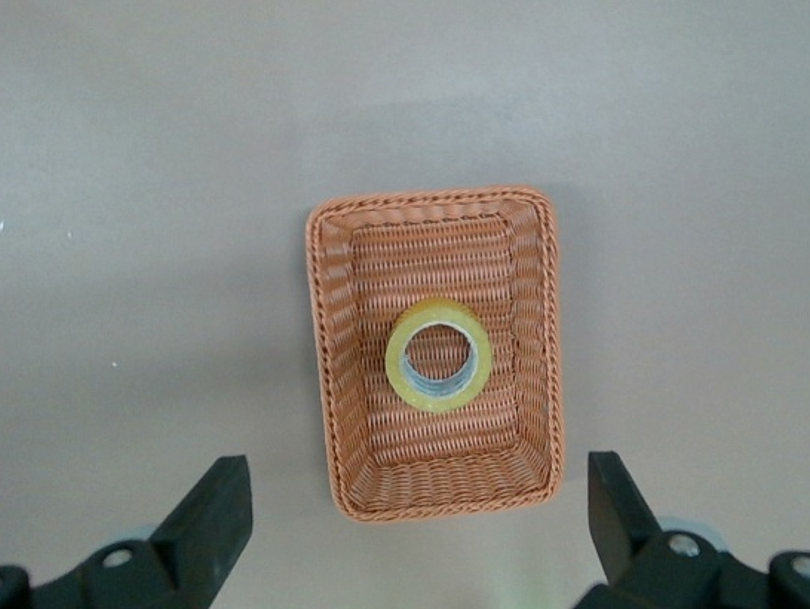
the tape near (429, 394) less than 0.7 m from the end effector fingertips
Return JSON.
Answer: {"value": true}
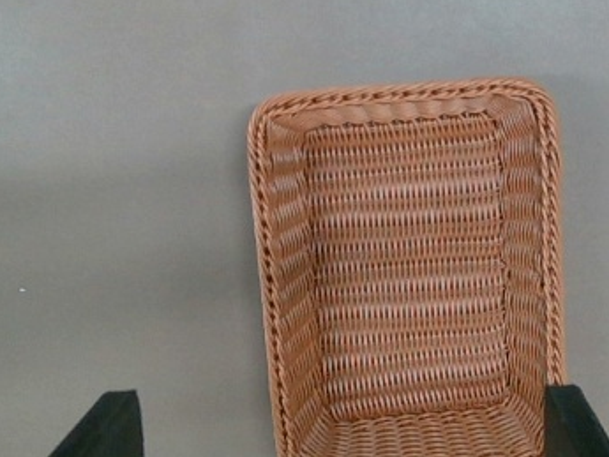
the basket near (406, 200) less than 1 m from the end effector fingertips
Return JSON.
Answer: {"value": true}
